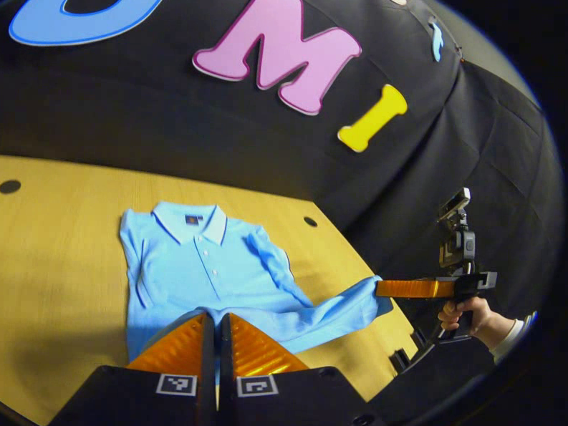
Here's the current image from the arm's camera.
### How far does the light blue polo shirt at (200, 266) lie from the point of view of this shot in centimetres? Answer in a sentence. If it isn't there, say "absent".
The light blue polo shirt at (200, 266) sits 37.4 centimeters from the camera.

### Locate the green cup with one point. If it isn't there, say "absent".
absent

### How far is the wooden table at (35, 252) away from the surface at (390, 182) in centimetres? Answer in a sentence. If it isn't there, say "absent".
Measured in 3D, the distance from the wooden table at (35, 252) to the surface at (390, 182) is 115.4 centimeters.

